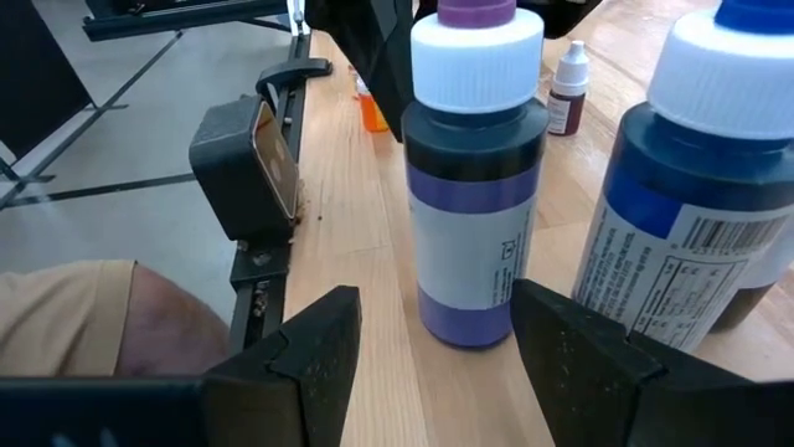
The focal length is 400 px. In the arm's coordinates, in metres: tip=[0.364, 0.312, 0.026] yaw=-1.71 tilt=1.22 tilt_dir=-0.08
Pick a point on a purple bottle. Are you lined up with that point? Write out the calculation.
Purple bottle: pixel (473, 174)
Going straight down, the gripper lands at: (446, 354)
Offset right in the image ≈ 0.011 m
Offset up in the image ≈ 0.004 m
Image right, in the arm's axes = (cos(yaw), sin(yaw)) = (cos(-1.71), sin(-1.71)) = (-0.139, -0.990)
Image up, in the arm's axes = (-sin(yaw), cos(yaw)) = (0.990, -0.139)
Move = offset right * image right + offset up * image up = 0.011 * (-0.139, -0.990) + 0.004 * (0.990, -0.139) = (0.002, -0.011) m
Goal = tip + move = (0.364, 0.312) + (0.002, -0.011) = (0.366, 0.301) m
Length of the move = sqrt(0.002^2 + (-0.011)^2) = 0.011 m
Lined up (within 0.02 m)? 0.011 < 0.02, so yes
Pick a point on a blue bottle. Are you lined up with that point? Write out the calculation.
Blue bottle: pixel (695, 186)
Going straight down, the gripper lands at: (446, 354)
Offset right in the image ≈ 0.050 m
Offset up in the image ≈ -0.009 m (as if seen from straight overhead; perspective puts the point's pixel above the landing spot)
Image right, in the arm's axes = (cos(yaw), sin(yaw)) = (cos(-1.71), sin(-1.71)) = (-0.139, -0.990)
Image up, in the arm's axes = (-sin(yaw), cos(yaw)) = (0.990, -0.139)
Move = offset right * image right + offset up * image up = 0.050 * (-0.139, -0.990) + (-0.009) * (0.990, -0.139) = (-0.016, -0.048) m
Goal = tip + move = (0.364, 0.312) + (-0.016, -0.048) = (0.348, 0.264) m
Length of the move = sqrt((-0.016)^2 + (-0.048)^2) = 0.051 m
Lined up (within 0.02 m)? 0.051 >= 0.02, so no
